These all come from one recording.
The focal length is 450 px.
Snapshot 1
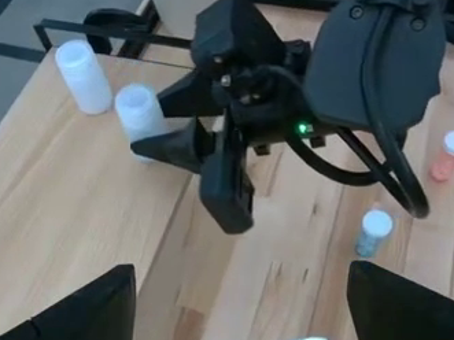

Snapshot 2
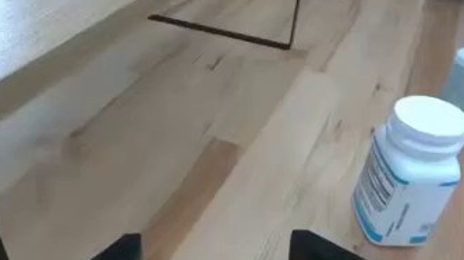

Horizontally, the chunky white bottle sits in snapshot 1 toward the left.
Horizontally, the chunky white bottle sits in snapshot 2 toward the right.
